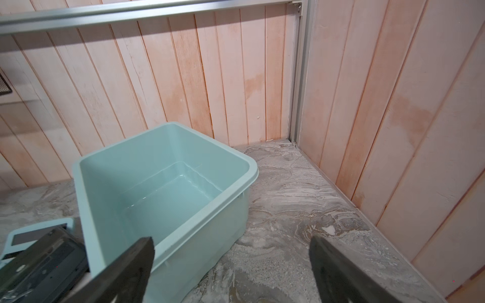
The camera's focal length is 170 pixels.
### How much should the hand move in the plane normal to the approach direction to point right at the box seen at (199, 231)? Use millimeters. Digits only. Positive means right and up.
[-40, -79]

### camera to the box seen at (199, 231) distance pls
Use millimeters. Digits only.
196

